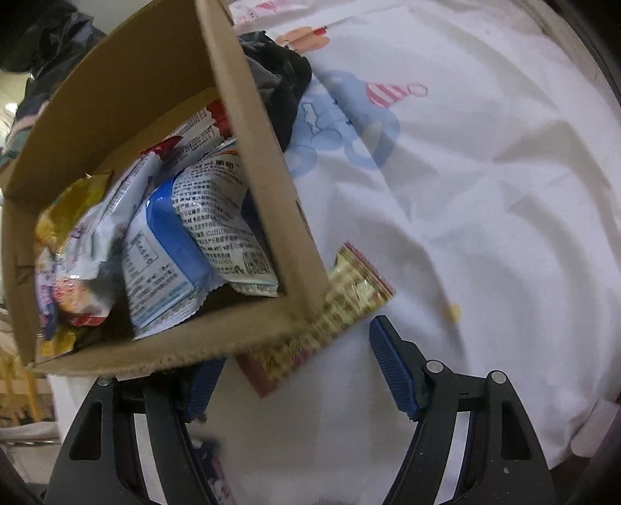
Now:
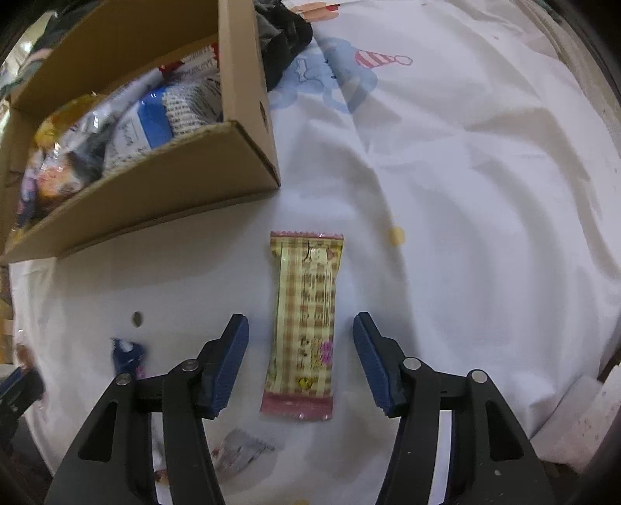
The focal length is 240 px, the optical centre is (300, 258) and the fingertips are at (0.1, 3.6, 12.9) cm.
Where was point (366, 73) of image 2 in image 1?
[385, 114]
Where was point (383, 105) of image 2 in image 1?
[414, 155]
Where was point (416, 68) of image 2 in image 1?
[434, 99]
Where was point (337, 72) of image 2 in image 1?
[352, 116]
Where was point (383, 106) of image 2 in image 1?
[414, 156]
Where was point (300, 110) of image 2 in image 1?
[325, 174]
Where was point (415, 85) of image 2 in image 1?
[438, 120]
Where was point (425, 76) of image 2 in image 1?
[445, 107]
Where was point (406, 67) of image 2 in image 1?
[424, 99]
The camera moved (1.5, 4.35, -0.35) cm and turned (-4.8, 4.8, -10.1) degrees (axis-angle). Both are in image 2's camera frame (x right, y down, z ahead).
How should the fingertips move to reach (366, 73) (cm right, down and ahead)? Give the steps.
Same point in image 1: (385, 114)
Lens distortion: too large to triangulate
Depth: about 14.7 cm
Right of the camera: about 5.4 cm
Down from the camera: about -15.1 cm
From the fingertips = (right, down, depth) - fingertips = (5.4, -15.1, 14.7) - (0.1, 3.6, 12.9) = (5.3, -18.7, 1.8) cm
Between the fingers? no
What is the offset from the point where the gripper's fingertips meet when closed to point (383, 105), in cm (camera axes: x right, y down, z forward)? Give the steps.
Same point in image 1: (414, 155)
Lens distortion: too large to triangulate
Depth: about 13.8 cm
Right of the camera: about 5.9 cm
Down from the camera: about -10.9 cm
From the fingertips = (right, down, depth) - fingertips = (5.9, -10.9, 13.8) - (0.1, 3.6, 12.9) = (5.8, -14.5, 0.9) cm
Between the fingers? no
